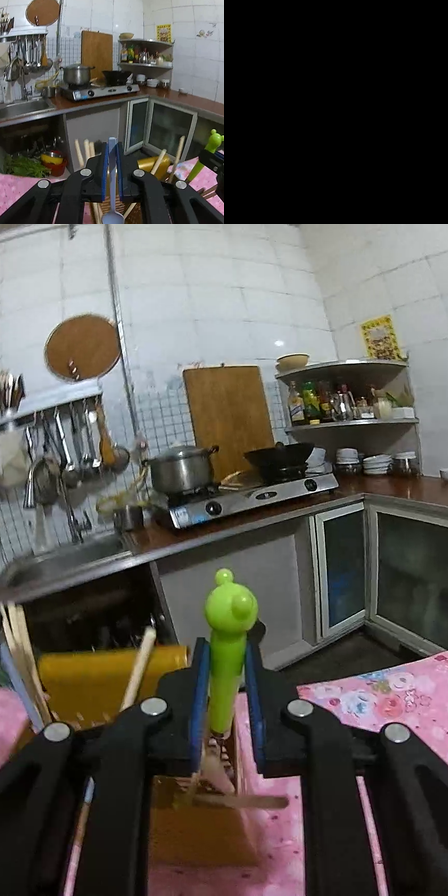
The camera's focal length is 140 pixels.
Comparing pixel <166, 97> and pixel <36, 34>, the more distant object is pixel <166, 97>.
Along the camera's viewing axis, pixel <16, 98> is 109.1 centimeters out.
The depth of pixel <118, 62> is 174.7 centimeters.
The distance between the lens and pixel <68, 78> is 108.7 centimeters.
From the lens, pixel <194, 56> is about 137.7 centimeters away.
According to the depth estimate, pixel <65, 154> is 108.7 centimeters from the camera.
